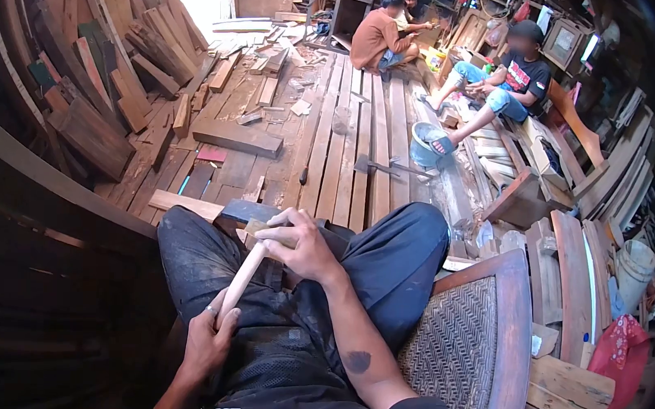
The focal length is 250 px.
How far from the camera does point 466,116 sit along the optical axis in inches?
80.67

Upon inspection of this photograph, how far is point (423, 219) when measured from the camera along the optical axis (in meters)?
0.444

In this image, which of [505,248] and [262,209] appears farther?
[505,248]

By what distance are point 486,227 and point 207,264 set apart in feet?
5.252

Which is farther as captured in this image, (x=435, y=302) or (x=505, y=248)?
(x=505, y=248)

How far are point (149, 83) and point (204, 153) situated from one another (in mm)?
1358

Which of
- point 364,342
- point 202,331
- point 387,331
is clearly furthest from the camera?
point 387,331

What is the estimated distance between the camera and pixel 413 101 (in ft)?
7.040

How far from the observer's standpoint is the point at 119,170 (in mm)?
1168

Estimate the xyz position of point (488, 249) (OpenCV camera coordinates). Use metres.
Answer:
(0.875, 0.239, 1.146)

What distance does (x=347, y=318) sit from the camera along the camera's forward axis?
0.377 m

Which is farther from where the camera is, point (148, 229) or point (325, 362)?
point (148, 229)

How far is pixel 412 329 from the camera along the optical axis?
0.429 m

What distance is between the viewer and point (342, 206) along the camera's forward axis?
3.863 feet

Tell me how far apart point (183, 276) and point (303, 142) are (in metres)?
1.048

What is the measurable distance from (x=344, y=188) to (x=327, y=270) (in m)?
0.871

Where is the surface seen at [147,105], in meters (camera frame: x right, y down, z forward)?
(-1.357, -0.774, 1.440)

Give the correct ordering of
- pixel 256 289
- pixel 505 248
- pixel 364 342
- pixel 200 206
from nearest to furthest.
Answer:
pixel 364 342 → pixel 256 289 → pixel 505 248 → pixel 200 206

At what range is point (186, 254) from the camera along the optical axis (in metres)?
0.500

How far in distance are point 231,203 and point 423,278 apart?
0.433 metres

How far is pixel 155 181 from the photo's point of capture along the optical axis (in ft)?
4.014

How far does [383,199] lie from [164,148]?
135.0cm

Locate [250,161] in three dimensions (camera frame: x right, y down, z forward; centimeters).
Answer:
(-45.2, -25.6, 141.8)
